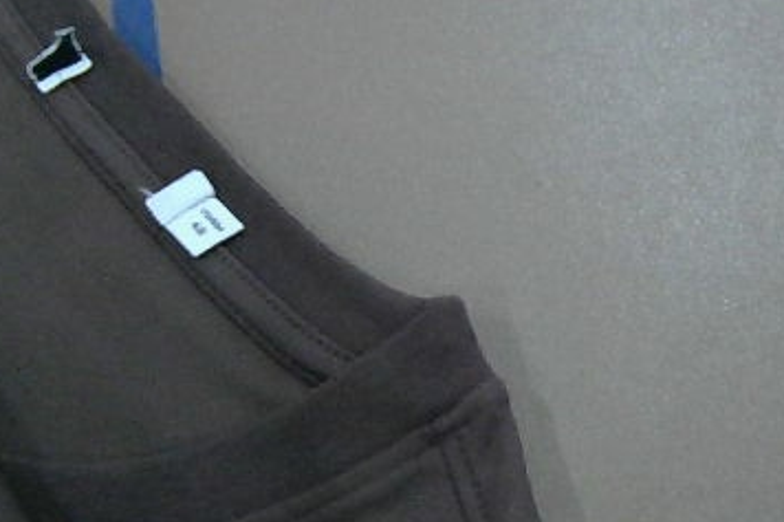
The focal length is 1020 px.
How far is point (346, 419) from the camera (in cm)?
18.9
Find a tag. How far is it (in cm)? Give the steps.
Location: (186, 208)
Opposite edges: (171, 232), (215, 198)
Apparent size = sqrt((215 - 171)**2 + (232 - 198)**2) = 56 px
Physical size ~ 1.1 cm
Distance = focal length * physical size / apparent size = 1020 * 1.1 / 56 = 20.0 cm
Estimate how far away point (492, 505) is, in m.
0.180
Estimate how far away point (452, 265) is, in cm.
20.5
